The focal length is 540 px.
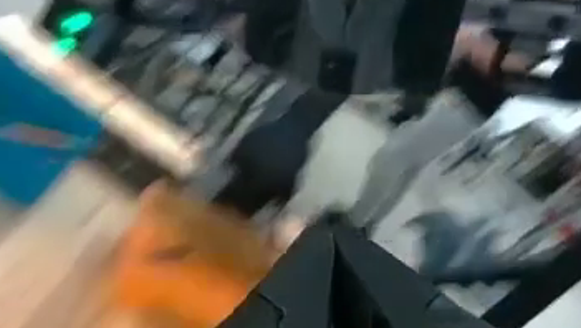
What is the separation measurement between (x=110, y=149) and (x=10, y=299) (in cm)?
25.3

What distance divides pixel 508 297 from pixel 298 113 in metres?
0.347

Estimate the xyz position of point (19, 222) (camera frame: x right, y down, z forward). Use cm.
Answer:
(-25.2, 5.5, 49.6)

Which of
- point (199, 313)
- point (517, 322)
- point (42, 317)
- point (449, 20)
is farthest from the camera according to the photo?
point (517, 322)

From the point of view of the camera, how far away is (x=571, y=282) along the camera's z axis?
639 millimetres

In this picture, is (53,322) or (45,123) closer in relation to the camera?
(53,322)

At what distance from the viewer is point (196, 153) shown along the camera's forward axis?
797 millimetres

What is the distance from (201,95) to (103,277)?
7.027 feet

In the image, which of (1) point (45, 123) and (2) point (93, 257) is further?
(1) point (45, 123)

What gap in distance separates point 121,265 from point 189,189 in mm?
172

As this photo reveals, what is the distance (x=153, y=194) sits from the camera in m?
0.555

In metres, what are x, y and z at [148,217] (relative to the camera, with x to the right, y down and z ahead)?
(-0.144, 0.054, 0.542)

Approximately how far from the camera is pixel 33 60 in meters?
0.718

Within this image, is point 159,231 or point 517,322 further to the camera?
point 517,322

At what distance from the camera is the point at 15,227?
19.28 inches

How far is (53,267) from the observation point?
0.483m

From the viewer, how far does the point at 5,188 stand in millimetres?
503

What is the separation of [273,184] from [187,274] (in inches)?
5.56

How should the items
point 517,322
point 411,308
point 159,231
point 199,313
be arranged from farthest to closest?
point 517,322 → point 159,231 → point 199,313 → point 411,308

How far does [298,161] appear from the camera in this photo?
62.7 centimetres

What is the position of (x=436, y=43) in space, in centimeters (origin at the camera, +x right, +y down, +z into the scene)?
(5.1, -4.2, 18.6)

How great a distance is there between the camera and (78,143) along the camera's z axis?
1.849 feet

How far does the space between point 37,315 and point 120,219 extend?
16.7cm
